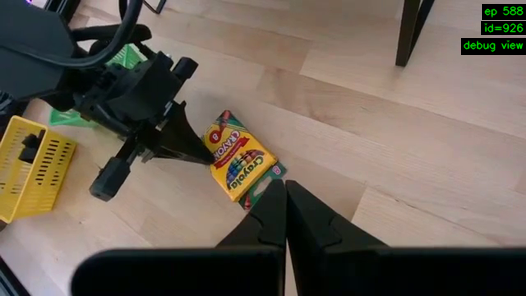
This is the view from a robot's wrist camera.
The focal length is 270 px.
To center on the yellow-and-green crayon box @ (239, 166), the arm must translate left.
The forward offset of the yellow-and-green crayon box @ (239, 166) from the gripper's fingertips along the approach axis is 183 millimetres.
